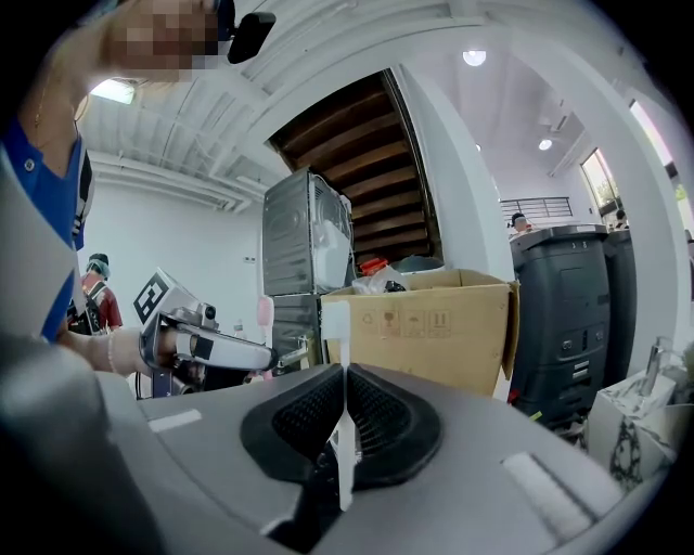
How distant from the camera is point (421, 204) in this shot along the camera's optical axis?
1.718 m

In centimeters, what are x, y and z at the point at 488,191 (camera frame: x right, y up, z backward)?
(53.7, 34.2, -45.8)

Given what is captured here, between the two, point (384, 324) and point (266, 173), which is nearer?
point (384, 324)

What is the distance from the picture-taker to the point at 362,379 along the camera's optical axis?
9.0 centimetres

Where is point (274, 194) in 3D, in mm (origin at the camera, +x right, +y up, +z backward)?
(-540, 655, -1091)

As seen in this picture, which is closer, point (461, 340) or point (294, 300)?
point (461, 340)

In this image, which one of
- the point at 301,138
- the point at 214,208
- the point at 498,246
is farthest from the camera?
the point at 214,208

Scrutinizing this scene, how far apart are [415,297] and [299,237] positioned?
0.801 metres

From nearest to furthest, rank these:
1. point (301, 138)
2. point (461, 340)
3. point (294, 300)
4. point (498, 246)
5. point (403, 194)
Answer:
point (461, 340) → point (498, 246) → point (294, 300) → point (301, 138) → point (403, 194)

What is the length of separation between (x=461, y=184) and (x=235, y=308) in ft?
9.594

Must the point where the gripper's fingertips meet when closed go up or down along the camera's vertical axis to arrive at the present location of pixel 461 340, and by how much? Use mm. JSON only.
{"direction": "down", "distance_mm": 87}

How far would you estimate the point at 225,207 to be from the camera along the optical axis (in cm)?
203.2

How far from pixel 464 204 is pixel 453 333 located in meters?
0.650

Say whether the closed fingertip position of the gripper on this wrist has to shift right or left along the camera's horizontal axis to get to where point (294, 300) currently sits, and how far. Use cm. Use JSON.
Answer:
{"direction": "left", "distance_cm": 31.4}

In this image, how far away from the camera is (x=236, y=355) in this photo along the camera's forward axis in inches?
5.23

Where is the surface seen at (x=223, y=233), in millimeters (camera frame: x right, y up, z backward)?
(-1880, 736, -2118)

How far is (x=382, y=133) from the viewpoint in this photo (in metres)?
1.206

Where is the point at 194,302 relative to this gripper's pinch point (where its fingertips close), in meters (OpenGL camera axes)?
(-0.195, 0.024, -0.064)

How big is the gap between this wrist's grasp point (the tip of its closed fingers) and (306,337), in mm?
452

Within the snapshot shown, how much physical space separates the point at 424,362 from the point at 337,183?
1924 mm

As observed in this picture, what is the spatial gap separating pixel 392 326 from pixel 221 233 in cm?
276.0

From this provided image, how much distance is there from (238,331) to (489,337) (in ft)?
3.041

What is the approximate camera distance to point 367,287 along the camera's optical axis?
691 millimetres

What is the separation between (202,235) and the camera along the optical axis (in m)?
1.847

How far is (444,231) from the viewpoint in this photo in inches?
66.33

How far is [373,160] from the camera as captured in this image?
1.409 m

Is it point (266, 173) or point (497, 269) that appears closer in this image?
point (497, 269)
